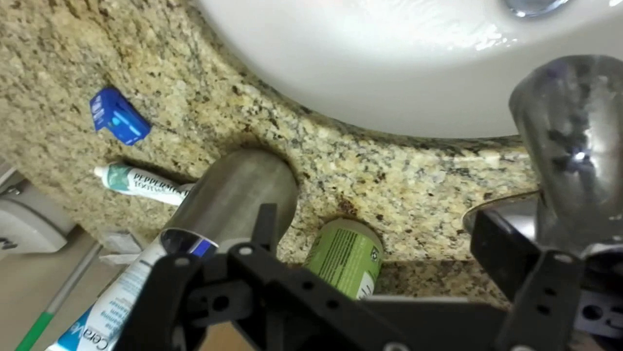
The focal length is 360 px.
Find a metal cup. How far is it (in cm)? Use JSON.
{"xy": [244, 195], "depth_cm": 27.3}
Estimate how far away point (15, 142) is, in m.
0.507
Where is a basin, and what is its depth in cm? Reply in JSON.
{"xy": [389, 82], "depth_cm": 24.1}
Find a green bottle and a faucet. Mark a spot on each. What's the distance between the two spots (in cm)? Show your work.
Green bottle: at (345, 258), depth ≈ 30.5 cm
Faucet: at (574, 150), depth ≈ 13.9 cm
Gap in the image plane ≈ 10.8 cm
Depth gap = 30.5 - 13.9 = 16.6 cm
Straight-line distance = √(gap in the image plane² + depth gap²) = √(10.8² + 16.6²) = 19.8 cm
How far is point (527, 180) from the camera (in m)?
0.240
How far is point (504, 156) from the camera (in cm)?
23.6
